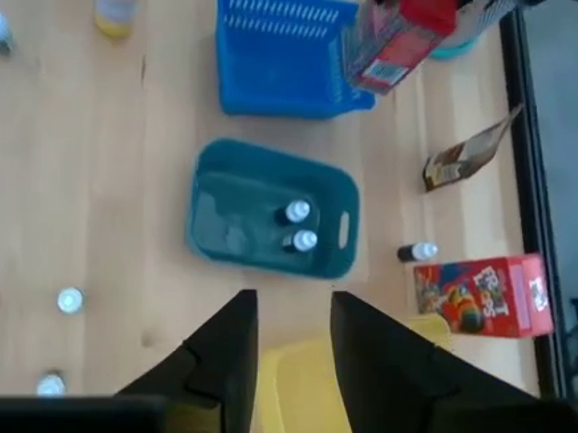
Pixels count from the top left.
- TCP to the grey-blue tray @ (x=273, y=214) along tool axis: 31 centimeters
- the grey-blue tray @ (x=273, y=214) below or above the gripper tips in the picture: above
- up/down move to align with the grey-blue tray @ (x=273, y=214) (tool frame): down 7 centimeters
